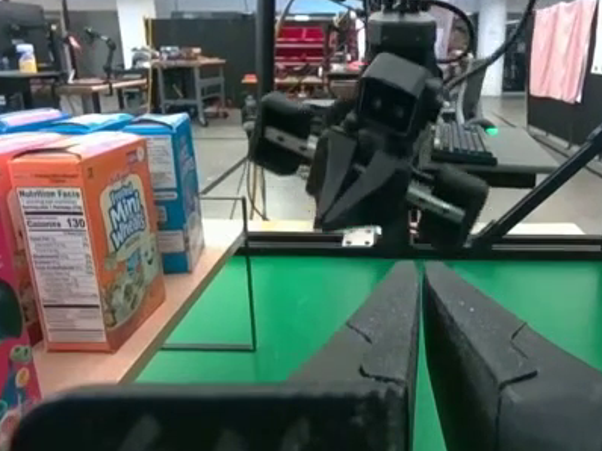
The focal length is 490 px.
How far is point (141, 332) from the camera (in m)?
0.324
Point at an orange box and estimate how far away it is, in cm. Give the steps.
Pixel: (83, 182)
Edges: (74, 137), (109, 351)
Size in the image = sqrt((109 - 74)^2 + (351 - 137)^2) = 217 px
True size ≈ 13.2 cm
Distance = focal length * true size / size in the image = 490 * 13.2 / 217 = 29.8 cm
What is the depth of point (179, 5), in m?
4.814
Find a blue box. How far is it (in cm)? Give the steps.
Pixel: (164, 129)
Edges: (153, 115), (196, 262)
Size in the image = sqrt((196 - 153)^2 + (262 - 115)^2) = 153 px
True size ≈ 12.6 cm
Distance = focal length * true size / size in the image = 490 * 12.6 / 153 = 40.4 cm
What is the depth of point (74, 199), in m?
0.277
